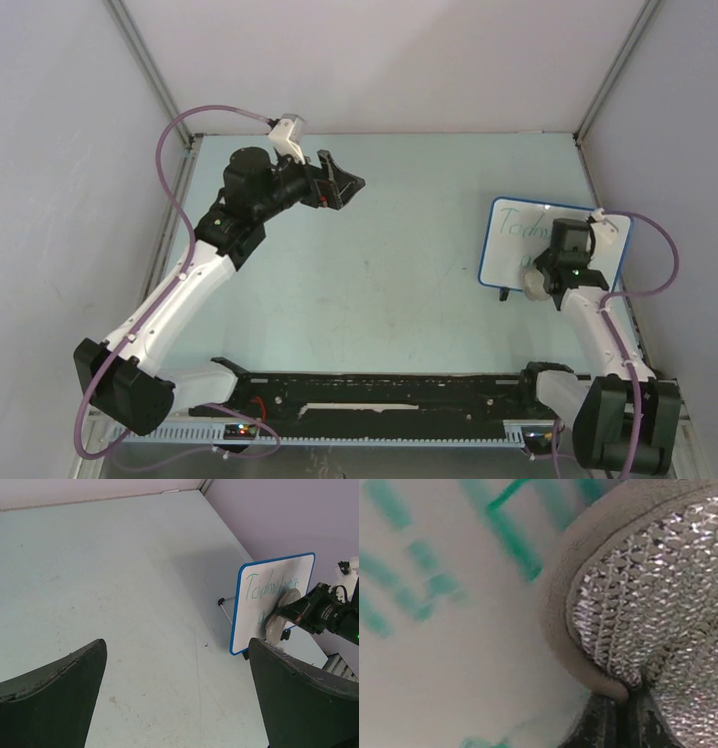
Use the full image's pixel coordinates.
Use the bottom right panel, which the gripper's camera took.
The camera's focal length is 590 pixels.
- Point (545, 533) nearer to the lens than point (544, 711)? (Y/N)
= Y.
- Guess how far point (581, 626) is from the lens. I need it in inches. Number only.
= 4.7
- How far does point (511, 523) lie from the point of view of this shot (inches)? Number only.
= 5.0
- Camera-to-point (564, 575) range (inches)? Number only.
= 4.7
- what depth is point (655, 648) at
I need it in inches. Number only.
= 4.9
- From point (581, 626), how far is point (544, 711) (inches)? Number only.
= 2.6
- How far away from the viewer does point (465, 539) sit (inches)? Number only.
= 5.2
